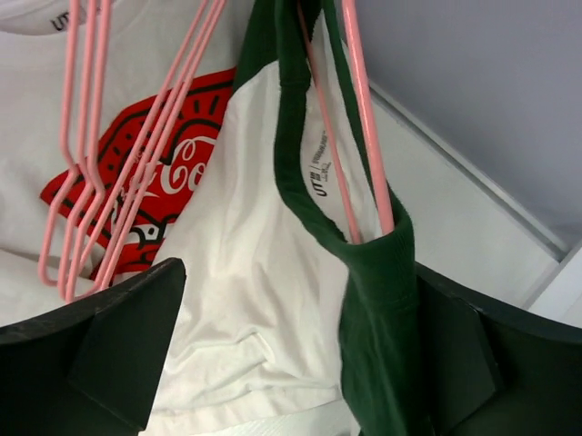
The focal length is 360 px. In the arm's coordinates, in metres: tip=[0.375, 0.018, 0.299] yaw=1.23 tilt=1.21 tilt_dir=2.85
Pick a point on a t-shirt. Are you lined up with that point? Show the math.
T-shirt: pixel (246, 291)
Spot straight below the gripper: (326, 318)
Error right in the image ≈ -0.099 m
Error up in the image ≈ 0.035 m
Image right, in the arm's axes = (cos(yaw), sin(yaw)) = (cos(1.23), sin(1.23)) = (0.334, 0.942)
Image up, in the arm's axes = (-sin(yaw), cos(yaw)) = (-0.942, 0.334)
Move = error right · image right + error up · image up = -0.099 · (0.334, 0.942) + 0.035 · (-0.942, 0.334) = (-0.066, -0.082) m
New position = tip + move = (0.375, 0.018) + (-0.066, -0.082) = (0.309, -0.064) m
Length of the move = √((-0.066)² + (-0.082)²) = 0.105 m
Lined up (within 0.02 m)? 0.105 ≥ 0.02, so no
